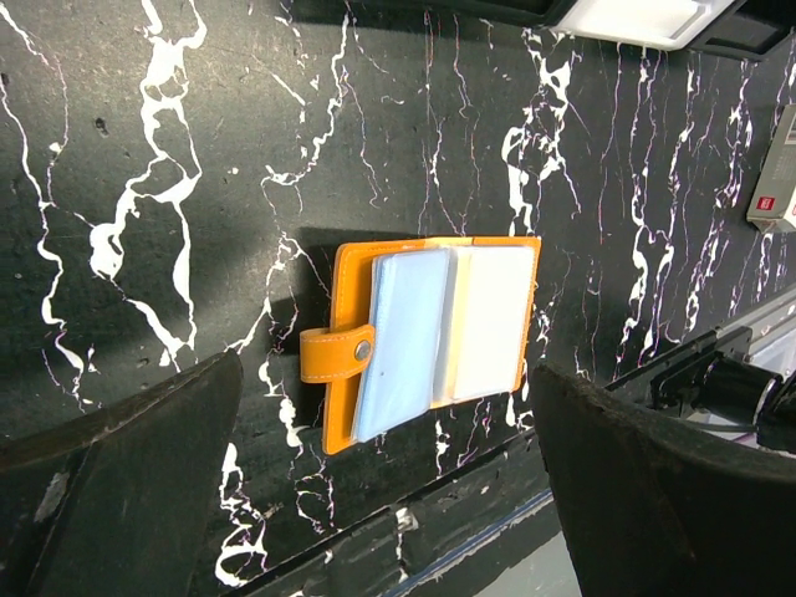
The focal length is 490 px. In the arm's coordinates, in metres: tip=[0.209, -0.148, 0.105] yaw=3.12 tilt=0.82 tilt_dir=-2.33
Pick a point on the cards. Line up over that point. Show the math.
Cards: pixel (399, 336)
Where the gripper would land: (268, 295)
Error right in the image ≈ 0.055 m
Error up in the image ≈ -0.024 m
Image right, in the arm's axes = (cos(yaw), sin(yaw)) = (cos(3.12), sin(3.12)) = (-1.000, 0.022)
Image up, in the arm's axes = (-sin(yaw), cos(yaw)) = (-0.022, -1.000)
Move = error right · image right + error up · image up = 0.055 · (-1.000, 0.022) + (-0.024) · (-0.022, -1.000) = (-0.054, 0.025) m
Goal = tip + move = (0.209, -0.148) + (-0.054, 0.025) = (0.155, -0.123) m
Length of the move = √((-0.054)² + 0.025²) = 0.060 m
Lined up already (within 0.02 m)? 0.060 ≥ 0.02, so no
